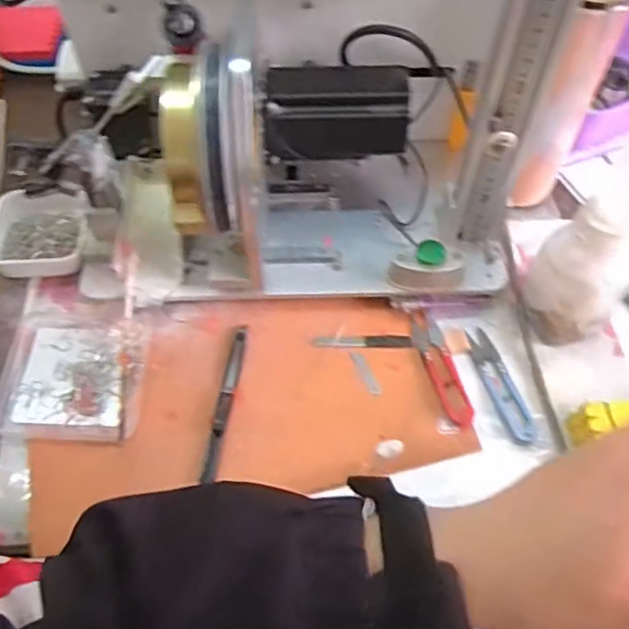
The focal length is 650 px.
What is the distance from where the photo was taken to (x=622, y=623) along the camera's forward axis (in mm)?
235

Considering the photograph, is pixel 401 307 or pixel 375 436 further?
pixel 401 307

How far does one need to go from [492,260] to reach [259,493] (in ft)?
1.075

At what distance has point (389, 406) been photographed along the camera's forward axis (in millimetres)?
491

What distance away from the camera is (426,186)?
0.563 m

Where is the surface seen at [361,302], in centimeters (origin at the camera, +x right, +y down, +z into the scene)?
(3.8, -0.9, 53.8)

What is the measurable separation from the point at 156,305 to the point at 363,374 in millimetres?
177

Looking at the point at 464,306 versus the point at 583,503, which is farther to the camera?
the point at 464,306

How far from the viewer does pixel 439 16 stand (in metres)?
0.527

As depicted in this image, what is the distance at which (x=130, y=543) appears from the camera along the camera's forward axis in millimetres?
279

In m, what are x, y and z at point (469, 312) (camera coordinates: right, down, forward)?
(0.127, -0.001, 0.538)

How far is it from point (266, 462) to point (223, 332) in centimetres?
11.8

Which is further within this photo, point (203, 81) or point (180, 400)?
point (180, 400)

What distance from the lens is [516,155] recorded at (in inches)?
18.99

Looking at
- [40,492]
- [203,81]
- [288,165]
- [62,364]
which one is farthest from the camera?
[288,165]

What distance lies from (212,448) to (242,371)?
6.7cm

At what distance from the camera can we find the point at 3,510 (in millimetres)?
446

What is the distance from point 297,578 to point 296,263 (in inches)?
12.55

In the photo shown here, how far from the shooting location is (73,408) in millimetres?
484

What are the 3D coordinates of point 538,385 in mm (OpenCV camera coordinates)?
(173, 55, 504)

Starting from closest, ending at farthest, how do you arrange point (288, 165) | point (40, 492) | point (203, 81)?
point (203, 81) < point (40, 492) < point (288, 165)

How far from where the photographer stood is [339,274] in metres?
0.544

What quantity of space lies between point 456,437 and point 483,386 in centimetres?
5.1
